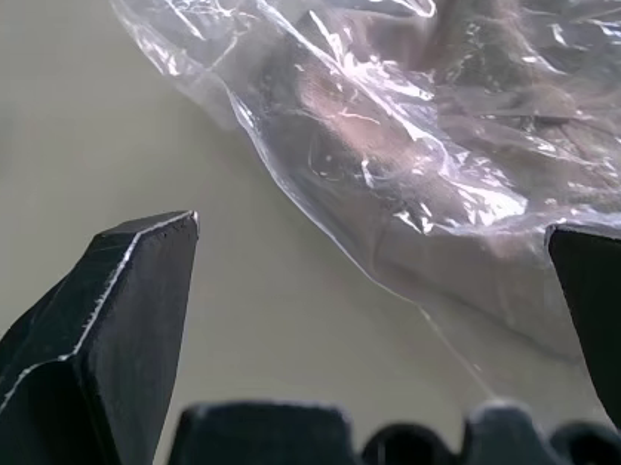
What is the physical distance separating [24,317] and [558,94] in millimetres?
202

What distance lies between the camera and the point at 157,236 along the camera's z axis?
8.3 cm

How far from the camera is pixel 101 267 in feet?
0.238

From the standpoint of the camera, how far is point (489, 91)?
0.220 meters

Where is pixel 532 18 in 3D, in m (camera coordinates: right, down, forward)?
(0.090, -0.087, 0.228)

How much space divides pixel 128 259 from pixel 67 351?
0.054 feet

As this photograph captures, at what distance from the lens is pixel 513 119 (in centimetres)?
21.0

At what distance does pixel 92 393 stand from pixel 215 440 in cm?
1.7

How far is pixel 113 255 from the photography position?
0.246 ft

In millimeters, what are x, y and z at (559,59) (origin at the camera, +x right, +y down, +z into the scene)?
(97, -67, 220)

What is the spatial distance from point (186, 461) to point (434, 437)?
0.075ft

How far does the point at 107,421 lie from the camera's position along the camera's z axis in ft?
0.208

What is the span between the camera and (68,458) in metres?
0.064

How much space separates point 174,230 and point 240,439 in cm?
4.6

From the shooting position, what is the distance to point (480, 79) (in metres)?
0.223

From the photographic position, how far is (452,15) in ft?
0.763

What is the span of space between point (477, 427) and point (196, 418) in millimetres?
25

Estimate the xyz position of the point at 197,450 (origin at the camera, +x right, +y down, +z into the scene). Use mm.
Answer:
(-9, 18, 50)
